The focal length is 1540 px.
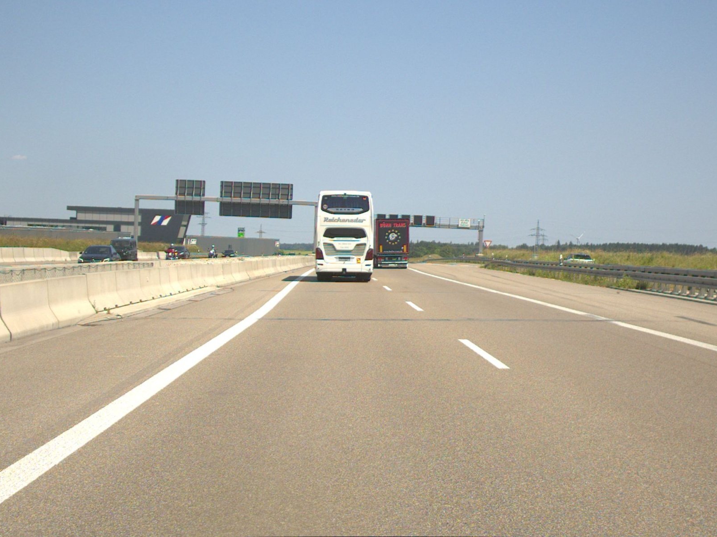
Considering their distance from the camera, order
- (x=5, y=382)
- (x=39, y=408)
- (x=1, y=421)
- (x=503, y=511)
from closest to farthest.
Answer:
1. (x=503, y=511)
2. (x=1, y=421)
3. (x=39, y=408)
4. (x=5, y=382)

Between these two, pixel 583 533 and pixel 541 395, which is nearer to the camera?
pixel 583 533

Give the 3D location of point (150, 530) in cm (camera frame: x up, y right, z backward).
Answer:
(-142, -113, -837)

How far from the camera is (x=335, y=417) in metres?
13.9

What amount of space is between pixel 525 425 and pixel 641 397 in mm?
3061

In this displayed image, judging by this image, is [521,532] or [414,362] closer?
[521,532]

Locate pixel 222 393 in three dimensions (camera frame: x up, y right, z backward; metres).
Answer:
(-1.29, -1.41, -15.97)

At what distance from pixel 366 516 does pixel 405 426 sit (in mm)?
4348

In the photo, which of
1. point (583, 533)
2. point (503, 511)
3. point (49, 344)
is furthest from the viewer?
point (49, 344)

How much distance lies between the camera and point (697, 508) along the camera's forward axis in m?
9.17

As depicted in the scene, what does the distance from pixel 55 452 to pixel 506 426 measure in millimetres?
3988

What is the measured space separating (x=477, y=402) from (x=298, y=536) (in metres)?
7.16

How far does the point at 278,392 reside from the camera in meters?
16.1

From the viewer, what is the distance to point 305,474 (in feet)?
34.2

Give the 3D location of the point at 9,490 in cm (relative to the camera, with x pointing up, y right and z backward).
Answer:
(-138, -218, -959)

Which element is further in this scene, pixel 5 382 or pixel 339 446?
pixel 5 382

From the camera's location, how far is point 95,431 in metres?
12.6

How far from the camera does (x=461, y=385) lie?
17.1 meters

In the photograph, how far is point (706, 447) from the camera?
12012 mm

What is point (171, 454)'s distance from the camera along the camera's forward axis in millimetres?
11206

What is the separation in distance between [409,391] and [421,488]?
653 centimetres

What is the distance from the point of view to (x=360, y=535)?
8.22 metres

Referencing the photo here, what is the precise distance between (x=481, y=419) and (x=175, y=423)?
2732mm
